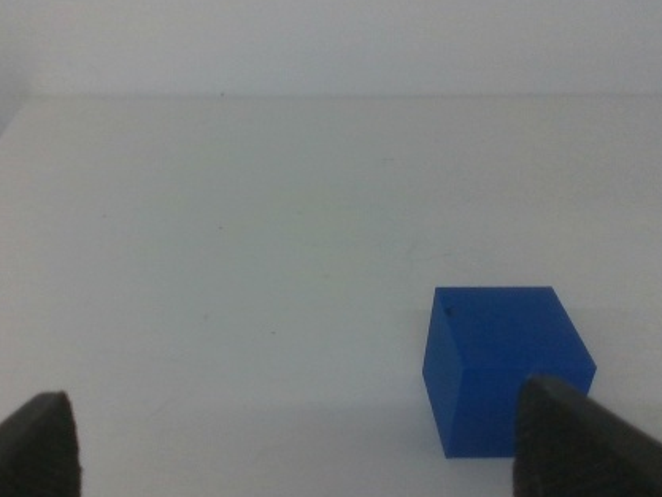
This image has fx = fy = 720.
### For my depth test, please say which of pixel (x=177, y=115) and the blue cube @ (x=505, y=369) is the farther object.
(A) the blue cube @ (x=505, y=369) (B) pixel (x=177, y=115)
B

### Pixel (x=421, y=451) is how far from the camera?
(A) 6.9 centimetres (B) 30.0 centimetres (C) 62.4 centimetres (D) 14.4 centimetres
B

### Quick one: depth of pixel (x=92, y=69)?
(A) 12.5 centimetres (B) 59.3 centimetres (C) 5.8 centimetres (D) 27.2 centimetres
B

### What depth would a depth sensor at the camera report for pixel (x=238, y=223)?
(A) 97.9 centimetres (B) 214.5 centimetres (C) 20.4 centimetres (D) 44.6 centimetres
D

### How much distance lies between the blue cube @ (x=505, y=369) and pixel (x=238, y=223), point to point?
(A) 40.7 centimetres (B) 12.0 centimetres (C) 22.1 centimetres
C

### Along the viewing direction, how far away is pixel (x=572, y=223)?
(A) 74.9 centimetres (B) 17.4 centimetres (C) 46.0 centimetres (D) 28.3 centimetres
C

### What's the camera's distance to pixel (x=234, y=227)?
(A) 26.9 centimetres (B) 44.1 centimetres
B

